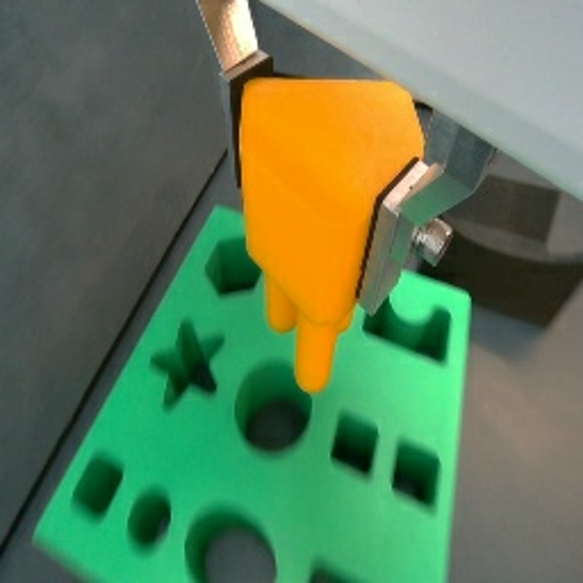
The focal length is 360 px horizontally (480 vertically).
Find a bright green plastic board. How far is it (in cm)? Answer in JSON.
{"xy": [365, 493], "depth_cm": 21.4}
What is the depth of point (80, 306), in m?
0.303
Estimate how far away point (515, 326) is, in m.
0.318
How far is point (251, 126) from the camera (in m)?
0.131
